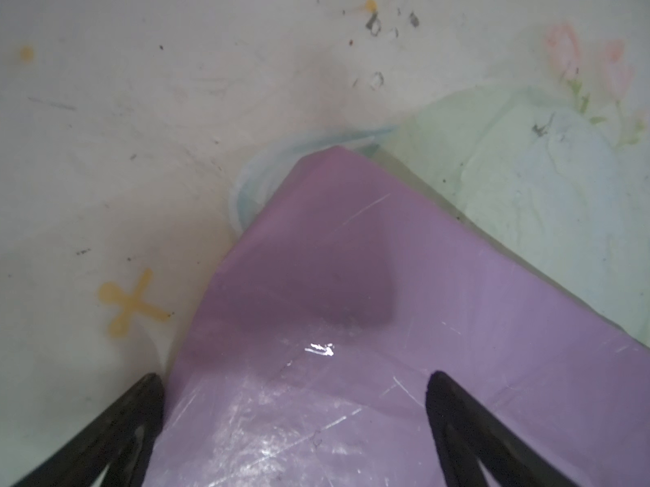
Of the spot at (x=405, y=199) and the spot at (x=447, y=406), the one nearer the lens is the spot at (x=447, y=406).
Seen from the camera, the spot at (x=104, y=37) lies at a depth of 0.082 m.
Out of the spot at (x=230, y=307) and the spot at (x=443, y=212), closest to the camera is the spot at (x=230, y=307).
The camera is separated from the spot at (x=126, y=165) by 0.086 m.
